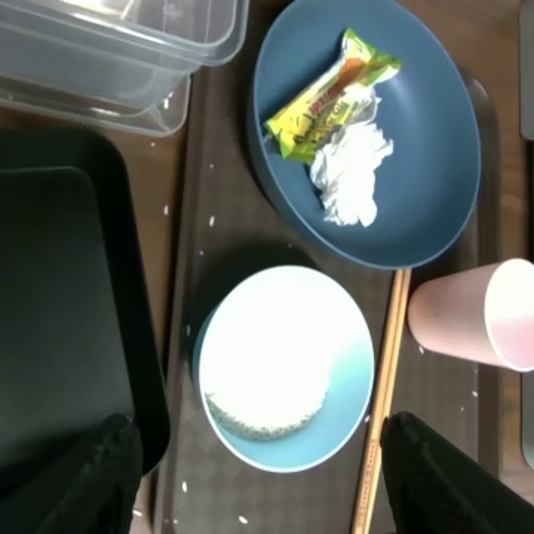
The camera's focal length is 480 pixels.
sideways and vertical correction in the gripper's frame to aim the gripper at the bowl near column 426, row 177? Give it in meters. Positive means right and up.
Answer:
(0.138, -0.034)
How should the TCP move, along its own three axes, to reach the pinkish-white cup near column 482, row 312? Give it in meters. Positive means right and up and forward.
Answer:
(0.149, -0.094, 0.201)
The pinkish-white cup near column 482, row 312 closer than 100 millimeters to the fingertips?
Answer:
nope
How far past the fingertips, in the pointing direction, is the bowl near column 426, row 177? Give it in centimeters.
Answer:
31.5
